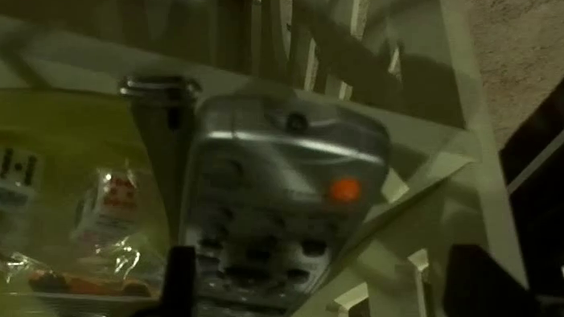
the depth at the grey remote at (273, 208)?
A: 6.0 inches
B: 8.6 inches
A
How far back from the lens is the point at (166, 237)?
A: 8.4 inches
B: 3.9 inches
A
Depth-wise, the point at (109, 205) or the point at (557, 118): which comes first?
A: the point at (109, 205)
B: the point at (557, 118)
A
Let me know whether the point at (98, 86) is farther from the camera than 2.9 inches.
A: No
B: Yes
B
